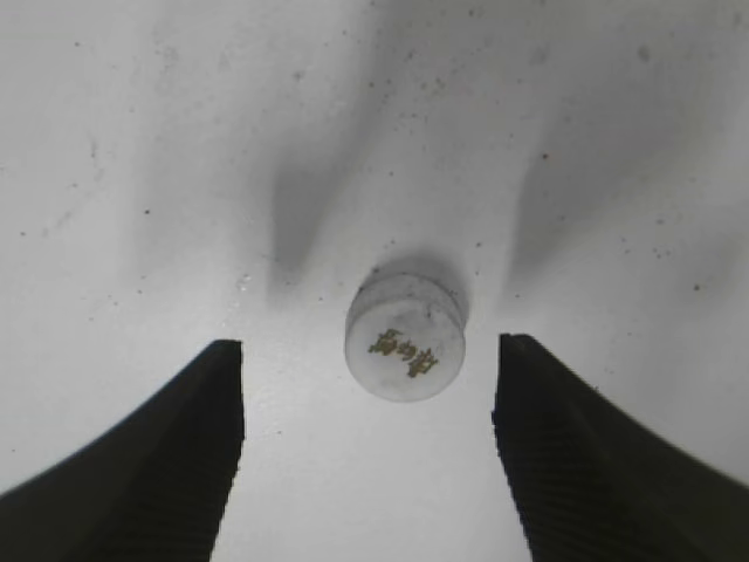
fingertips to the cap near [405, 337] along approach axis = 11 mm
